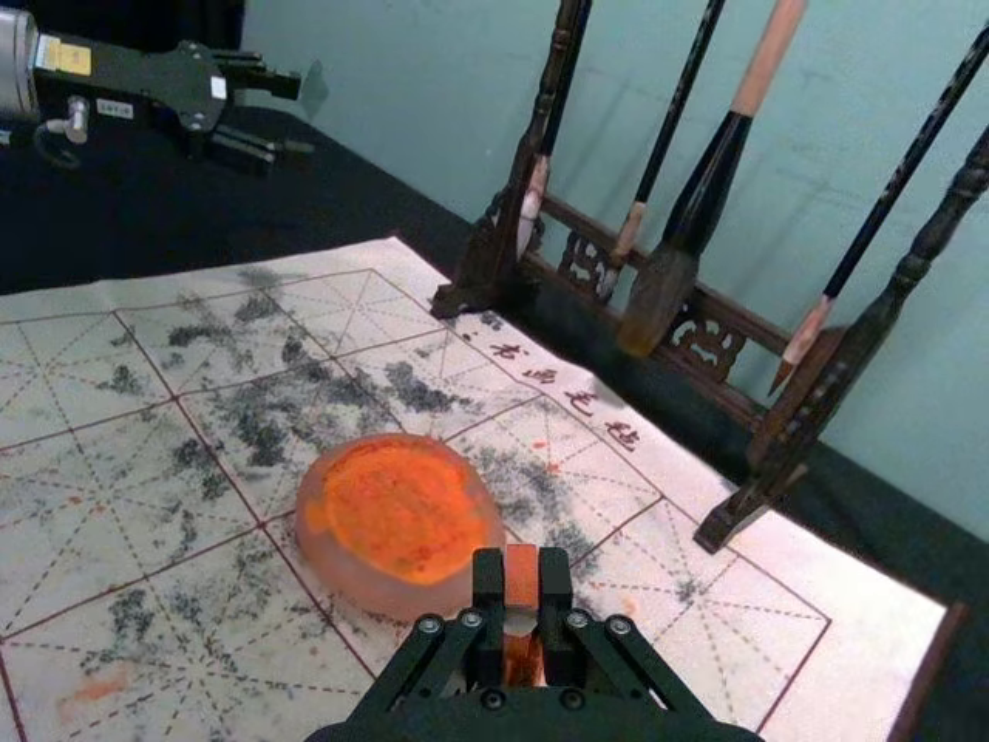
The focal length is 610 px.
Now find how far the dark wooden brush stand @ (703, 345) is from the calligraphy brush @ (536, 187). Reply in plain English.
The segment joining the calligraphy brush @ (536, 187) and the dark wooden brush stand @ (703, 345) has a length of 15.4 cm.

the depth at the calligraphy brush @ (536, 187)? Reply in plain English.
Looking through the camera, the calligraphy brush @ (536, 187) is about 41.1 cm away.

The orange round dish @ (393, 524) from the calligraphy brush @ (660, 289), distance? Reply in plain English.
Between the orange round dish @ (393, 524) and the calligraphy brush @ (660, 289), the distance is 18.9 cm.

